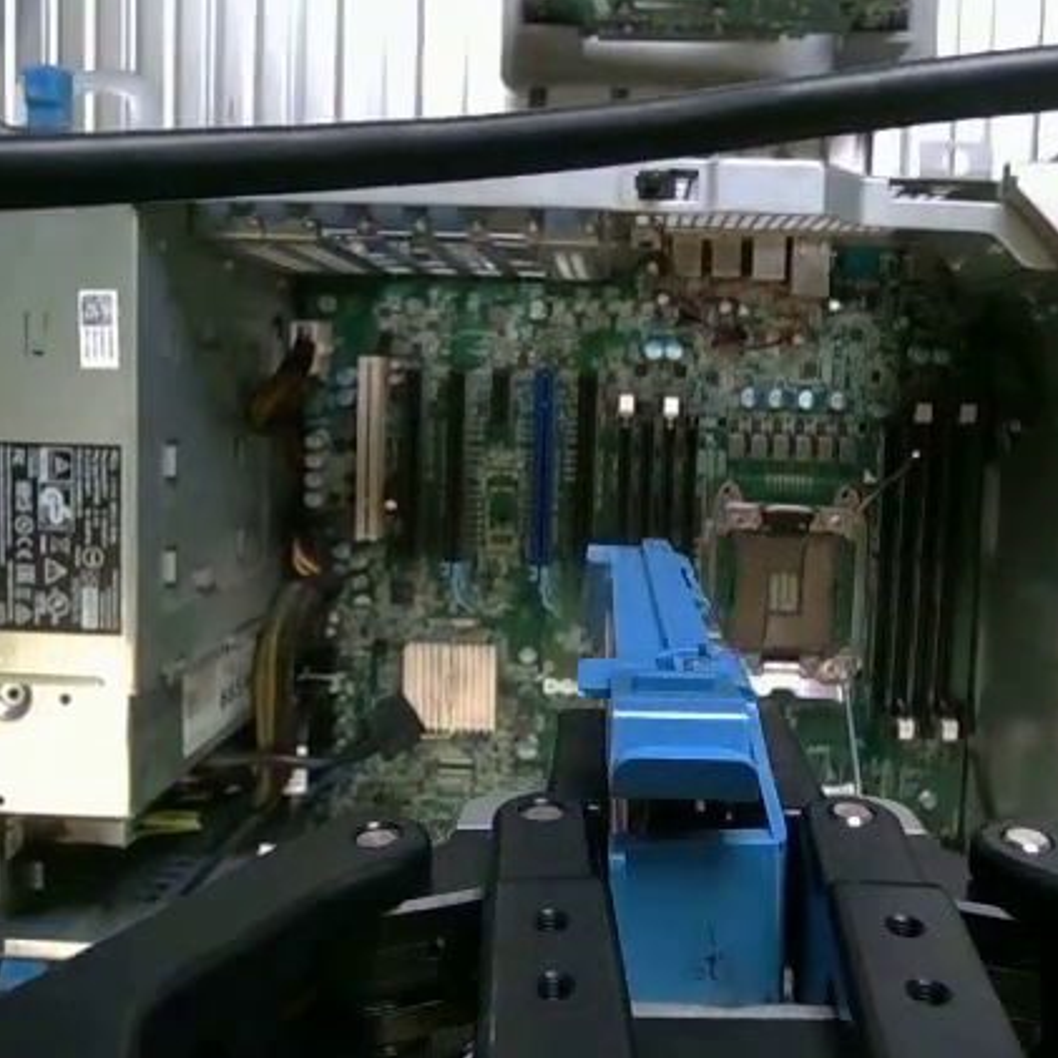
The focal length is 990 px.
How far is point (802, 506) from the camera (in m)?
0.468
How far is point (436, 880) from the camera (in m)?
0.104
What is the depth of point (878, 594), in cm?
47.4
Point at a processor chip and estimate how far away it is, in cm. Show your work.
Pixel: (451, 677)
Edge pixels: (403, 688), (496, 688)
Size in the image = 496 - 403 = 93 px
Real size ~ 4.4 cm
Depth = focal length * real size / size in the image = 990 * 4.4 / 93 = 46.8 cm
